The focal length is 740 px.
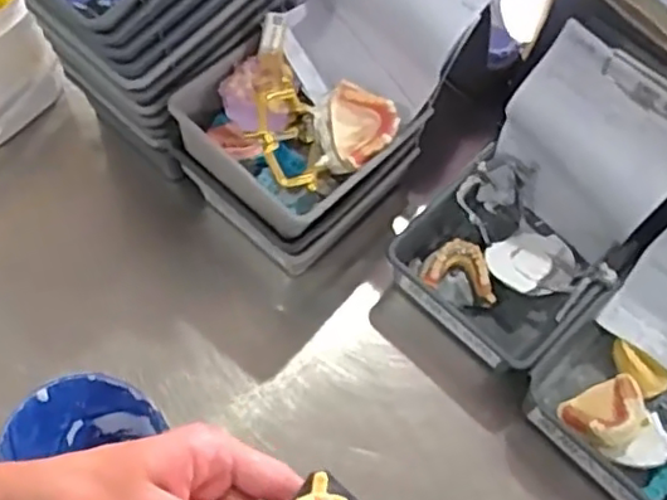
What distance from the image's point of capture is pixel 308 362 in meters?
0.663

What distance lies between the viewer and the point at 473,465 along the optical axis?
0.629 m

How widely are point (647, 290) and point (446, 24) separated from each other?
0.942 ft

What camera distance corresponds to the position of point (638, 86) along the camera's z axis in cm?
58.0

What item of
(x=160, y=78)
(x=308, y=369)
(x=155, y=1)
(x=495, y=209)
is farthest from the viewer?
(x=495, y=209)

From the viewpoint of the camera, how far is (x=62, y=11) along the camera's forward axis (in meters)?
0.502

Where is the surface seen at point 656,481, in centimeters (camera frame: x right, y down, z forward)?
(26.4, 18.9, 60.8)

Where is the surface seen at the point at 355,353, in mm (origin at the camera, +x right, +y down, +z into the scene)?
(20, 93, 667)

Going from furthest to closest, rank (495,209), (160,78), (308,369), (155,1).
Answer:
(495,209) → (308,369) → (160,78) → (155,1)

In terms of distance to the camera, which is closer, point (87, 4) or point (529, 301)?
point (87, 4)

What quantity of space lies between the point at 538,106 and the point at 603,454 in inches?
11.58

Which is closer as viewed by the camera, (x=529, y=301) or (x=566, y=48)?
(x=566, y=48)

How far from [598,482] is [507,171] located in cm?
28.8

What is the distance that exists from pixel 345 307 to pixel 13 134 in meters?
0.380

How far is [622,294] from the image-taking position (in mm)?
649

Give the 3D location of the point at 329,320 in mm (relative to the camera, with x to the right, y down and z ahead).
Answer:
(-4, 65, 682)

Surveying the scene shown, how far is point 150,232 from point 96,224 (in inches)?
2.18

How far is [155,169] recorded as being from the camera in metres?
0.737

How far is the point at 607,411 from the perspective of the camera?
2.056 feet

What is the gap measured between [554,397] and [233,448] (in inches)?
15.69

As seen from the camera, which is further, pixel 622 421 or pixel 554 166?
pixel 554 166

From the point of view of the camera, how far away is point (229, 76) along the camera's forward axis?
0.613 m

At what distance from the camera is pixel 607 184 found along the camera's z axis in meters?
0.645
